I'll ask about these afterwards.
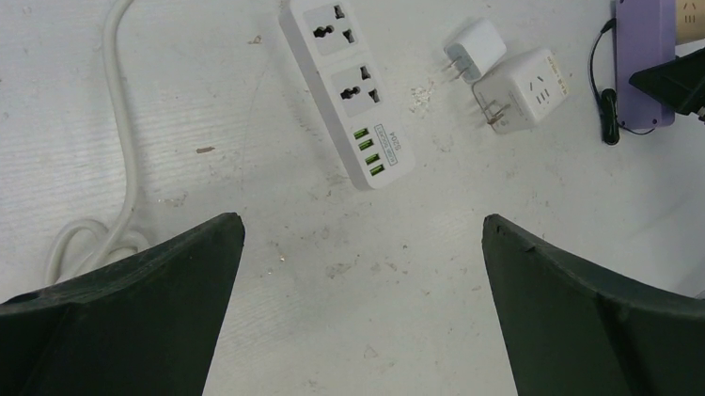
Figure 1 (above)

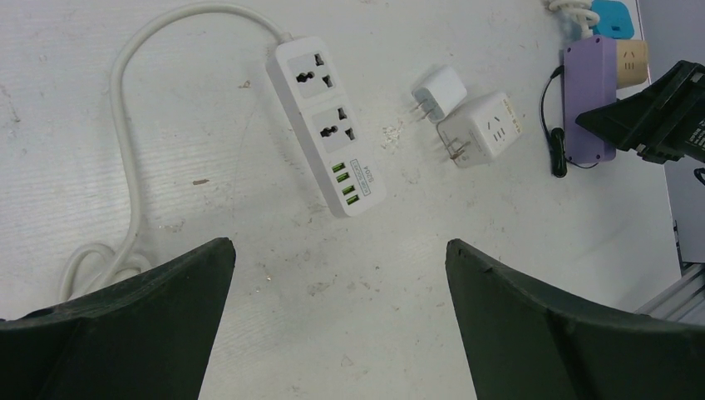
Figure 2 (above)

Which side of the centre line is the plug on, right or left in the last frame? Right
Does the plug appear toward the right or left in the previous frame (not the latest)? Right
